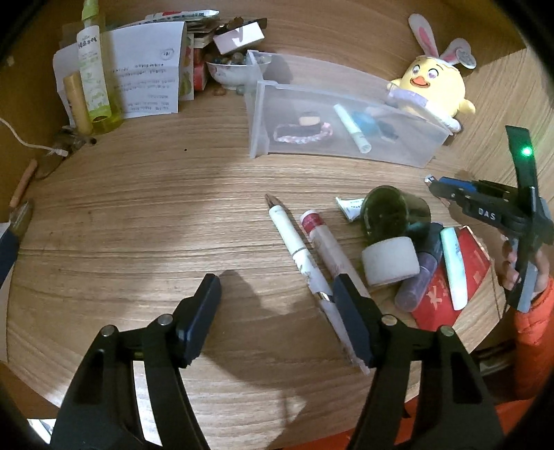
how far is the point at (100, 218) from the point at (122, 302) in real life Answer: About 7.9 centimeters.
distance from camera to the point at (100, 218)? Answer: About 13.5 centimeters.
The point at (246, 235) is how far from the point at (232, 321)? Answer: About 6.0 centimeters.
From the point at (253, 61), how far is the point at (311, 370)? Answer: About 27.5 centimeters.
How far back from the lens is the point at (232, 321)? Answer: About 11.5 centimeters.
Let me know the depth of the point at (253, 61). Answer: About 17.8 centimeters.
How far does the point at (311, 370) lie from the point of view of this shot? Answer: About 10.3 centimeters.
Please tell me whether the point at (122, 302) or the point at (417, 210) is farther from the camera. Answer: The point at (417, 210).
